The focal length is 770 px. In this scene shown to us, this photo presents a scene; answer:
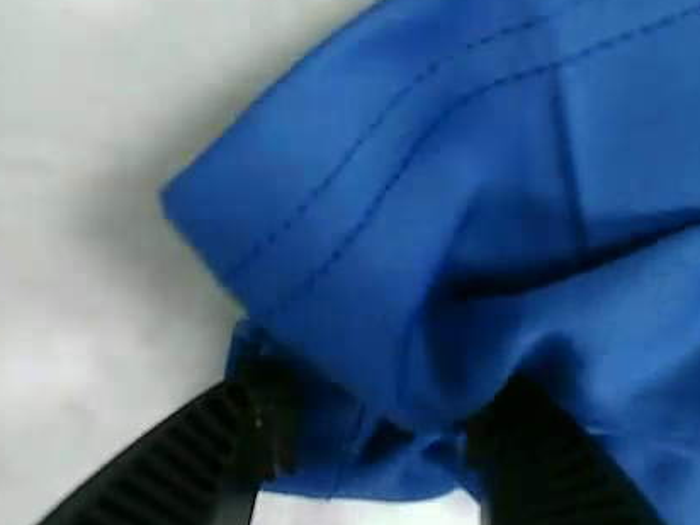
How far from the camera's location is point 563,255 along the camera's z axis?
5.36 inches

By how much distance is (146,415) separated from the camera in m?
0.146

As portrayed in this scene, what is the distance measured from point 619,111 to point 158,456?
0.302 feet

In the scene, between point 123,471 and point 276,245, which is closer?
point 123,471

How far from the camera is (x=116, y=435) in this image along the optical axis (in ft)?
0.483

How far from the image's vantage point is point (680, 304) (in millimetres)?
129

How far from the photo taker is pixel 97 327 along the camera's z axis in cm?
14.2

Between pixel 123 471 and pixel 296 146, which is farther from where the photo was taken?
pixel 296 146

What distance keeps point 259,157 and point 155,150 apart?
20mm

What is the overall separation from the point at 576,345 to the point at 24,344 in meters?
0.100

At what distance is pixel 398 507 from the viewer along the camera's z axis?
149mm

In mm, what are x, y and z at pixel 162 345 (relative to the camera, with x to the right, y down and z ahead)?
(-35, 16, 144)

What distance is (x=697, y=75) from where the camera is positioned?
129mm

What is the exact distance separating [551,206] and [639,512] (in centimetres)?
5.7

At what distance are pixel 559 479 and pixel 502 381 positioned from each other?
1.02 inches

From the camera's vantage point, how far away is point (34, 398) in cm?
14.5

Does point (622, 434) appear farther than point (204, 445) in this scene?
Yes

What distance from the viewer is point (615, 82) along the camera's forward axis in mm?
130

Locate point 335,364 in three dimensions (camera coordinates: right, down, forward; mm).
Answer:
(-3, 18, 132)

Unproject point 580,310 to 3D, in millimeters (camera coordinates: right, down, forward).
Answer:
(38, 8, 128)

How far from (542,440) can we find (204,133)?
7.5 centimetres
